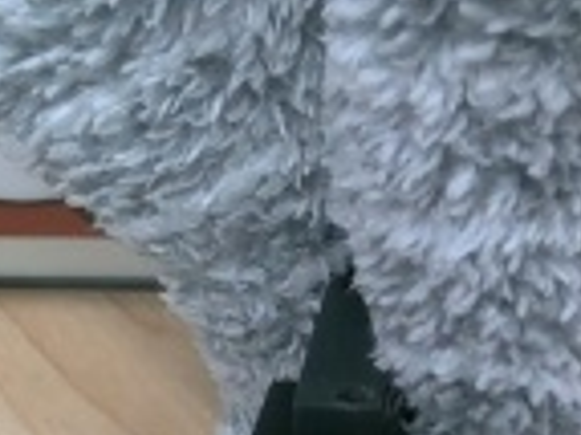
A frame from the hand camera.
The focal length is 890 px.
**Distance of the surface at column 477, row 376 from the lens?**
3.0 in.

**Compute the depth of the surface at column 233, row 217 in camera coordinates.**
About 3.7 in from the camera.

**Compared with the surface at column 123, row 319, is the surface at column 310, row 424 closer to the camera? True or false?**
true

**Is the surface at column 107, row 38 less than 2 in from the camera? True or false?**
false

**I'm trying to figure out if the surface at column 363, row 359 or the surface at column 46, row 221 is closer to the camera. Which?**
The surface at column 363, row 359 is nearer.

